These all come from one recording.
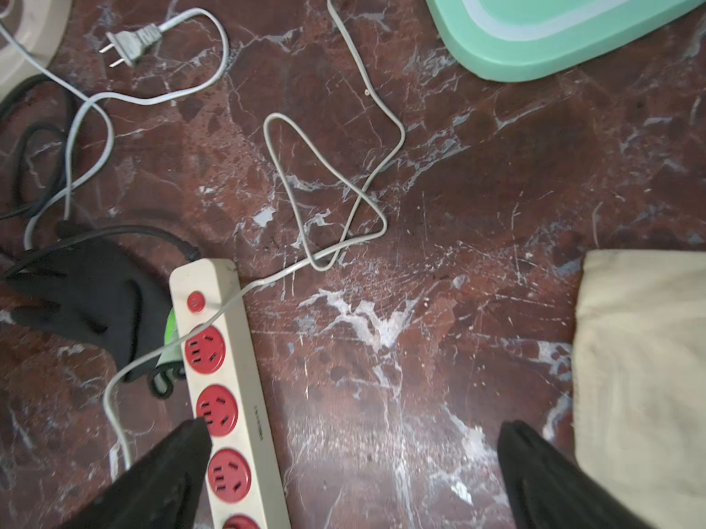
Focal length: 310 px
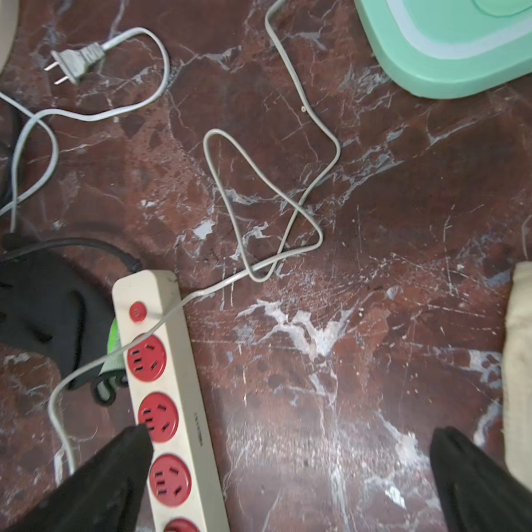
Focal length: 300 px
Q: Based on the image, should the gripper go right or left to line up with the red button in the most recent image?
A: left
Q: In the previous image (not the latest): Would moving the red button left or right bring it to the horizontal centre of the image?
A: right
